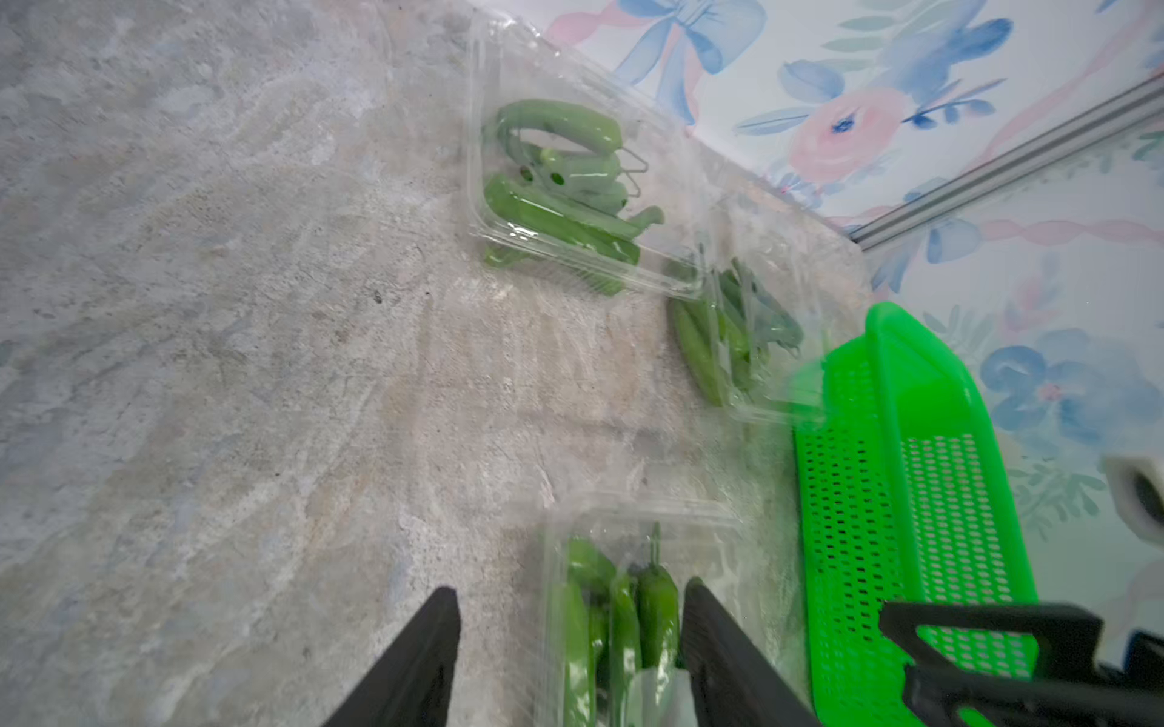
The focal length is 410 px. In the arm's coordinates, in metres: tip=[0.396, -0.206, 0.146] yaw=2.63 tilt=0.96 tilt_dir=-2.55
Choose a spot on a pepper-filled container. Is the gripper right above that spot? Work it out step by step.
Pepper-filled container: pixel (584, 188)
Where the gripper would land: (428, 563)
Offset right in the image ≈ 0.062 m
Offset up in the image ≈ 0.210 m
Image right, in the arm's axes = (cos(yaw), sin(yaw)) = (cos(2.63), sin(2.63)) = (-0.872, 0.490)
Image up, in the arm's axes = (-sin(yaw), cos(yaw)) = (-0.490, -0.872)
Move = offset right × image right + offset up × image up = 0.062 × (-0.872, 0.490) + 0.210 × (-0.490, -0.872) = (-0.157, -0.153) m
Target = tip + move = (0.396, -0.206) + (-0.157, -0.153) = (0.239, -0.359) m
Distance to move = √((-0.157)² + (-0.153)²) = 0.219 m
Lined up (within 0.02 m)? 0.219 ≥ 0.02, so no
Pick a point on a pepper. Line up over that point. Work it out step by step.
Pepper: pixel (624, 612)
Where the gripper would land: (428, 563)
Offset right in the image ≈ 0.091 m
Offset up in the image ≈ -0.023 m
Image right, in the arm's axes = (cos(yaw), sin(yaw)) = (cos(2.63), sin(2.63)) = (-0.872, 0.490)
Image up, in the arm's axes = (-sin(yaw), cos(yaw)) = (-0.490, -0.872)
Move = offset right × image right + offset up × image up = 0.091 × (-0.872, 0.490) + (-0.023) × (-0.490, -0.872) = (-0.068, 0.065) m
Target = tip + move = (0.396, -0.206) + (-0.068, 0.065) = (0.328, -0.141) m
Distance to move = √((-0.068)² + 0.065²) = 0.094 m
Already lined up (within 0.02 m)? 0.094 ≥ 0.02, so no
